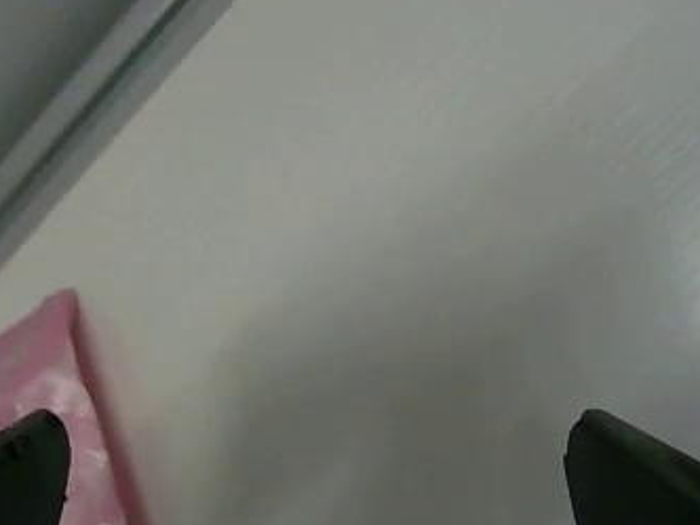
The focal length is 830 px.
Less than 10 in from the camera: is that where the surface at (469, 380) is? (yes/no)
yes

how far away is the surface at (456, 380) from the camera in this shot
8.2 in

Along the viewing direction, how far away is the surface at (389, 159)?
8.6 in

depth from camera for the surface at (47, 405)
9.6 in

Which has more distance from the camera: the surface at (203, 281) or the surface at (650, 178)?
the surface at (203, 281)

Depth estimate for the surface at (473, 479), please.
8.0 in

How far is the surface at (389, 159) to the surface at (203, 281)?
2.5 in

